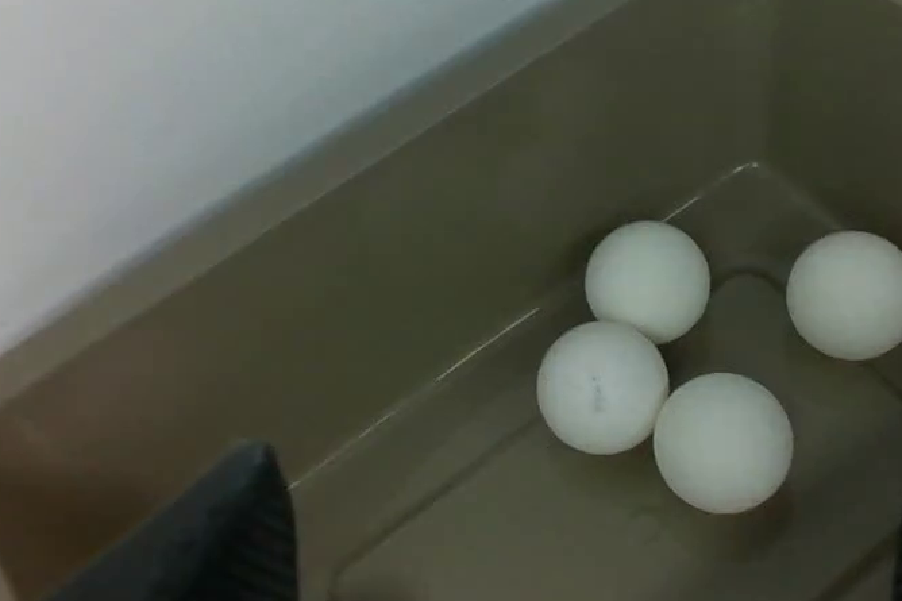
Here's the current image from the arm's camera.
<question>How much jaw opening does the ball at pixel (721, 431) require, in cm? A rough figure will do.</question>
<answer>4 cm</answer>
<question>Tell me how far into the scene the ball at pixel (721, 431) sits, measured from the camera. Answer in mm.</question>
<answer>339 mm</answer>
